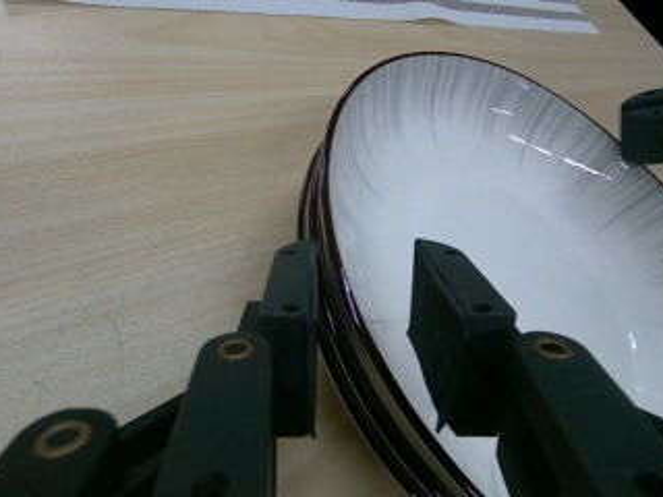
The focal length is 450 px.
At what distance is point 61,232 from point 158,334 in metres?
0.04

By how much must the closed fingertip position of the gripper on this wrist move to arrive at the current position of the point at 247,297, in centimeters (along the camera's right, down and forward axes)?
(-3.7, 0.8, 3.1)

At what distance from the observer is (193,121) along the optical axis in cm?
17.1

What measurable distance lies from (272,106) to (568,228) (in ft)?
0.48

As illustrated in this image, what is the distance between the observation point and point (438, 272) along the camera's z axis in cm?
8.9

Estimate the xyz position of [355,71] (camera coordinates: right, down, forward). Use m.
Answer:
(0.012, -0.089, 0.227)

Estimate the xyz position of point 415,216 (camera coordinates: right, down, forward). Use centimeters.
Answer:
(3.3, -1.3, 17.7)

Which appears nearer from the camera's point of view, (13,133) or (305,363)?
(305,363)

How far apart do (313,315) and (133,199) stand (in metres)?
0.10

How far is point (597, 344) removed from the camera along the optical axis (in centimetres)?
18.5

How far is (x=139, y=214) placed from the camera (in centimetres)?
14.4

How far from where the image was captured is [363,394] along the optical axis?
90mm

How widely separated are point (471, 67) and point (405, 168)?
2.26 inches

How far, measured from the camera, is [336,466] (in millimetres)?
129

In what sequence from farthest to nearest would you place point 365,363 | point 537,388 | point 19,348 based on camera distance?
point 19,348 → point 365,363 → point 537,388

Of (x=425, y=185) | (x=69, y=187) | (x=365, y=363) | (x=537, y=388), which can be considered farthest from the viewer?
(x=425, y=185)

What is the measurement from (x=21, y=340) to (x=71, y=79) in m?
0.10

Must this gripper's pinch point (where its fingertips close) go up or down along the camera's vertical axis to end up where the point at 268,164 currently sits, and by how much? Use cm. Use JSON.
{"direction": "up", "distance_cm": 4.0}

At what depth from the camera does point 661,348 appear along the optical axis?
0.606ft

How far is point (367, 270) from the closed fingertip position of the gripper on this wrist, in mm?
34

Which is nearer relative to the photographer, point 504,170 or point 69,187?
point 69,187

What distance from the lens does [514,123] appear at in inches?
8.22

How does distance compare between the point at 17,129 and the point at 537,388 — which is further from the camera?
the point at 17,129

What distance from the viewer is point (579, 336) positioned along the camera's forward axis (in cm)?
18.5

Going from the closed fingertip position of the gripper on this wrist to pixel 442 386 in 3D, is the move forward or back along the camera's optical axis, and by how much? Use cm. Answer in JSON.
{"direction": "back", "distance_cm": 3.1}

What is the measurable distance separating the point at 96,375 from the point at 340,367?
6.8cm

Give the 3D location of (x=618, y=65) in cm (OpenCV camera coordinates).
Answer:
(24.8, -15.9, 38.5)
